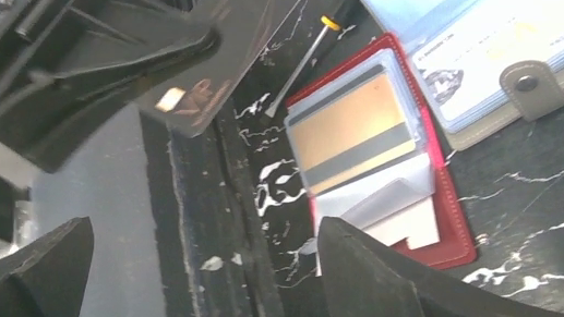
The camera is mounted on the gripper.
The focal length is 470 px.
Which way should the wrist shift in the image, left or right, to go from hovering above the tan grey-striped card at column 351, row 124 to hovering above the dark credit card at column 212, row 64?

left

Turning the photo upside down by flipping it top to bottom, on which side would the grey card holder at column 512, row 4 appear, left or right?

right

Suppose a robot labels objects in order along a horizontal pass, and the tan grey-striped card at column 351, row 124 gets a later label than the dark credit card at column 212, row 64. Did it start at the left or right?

left

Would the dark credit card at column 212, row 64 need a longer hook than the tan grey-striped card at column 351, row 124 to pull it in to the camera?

no

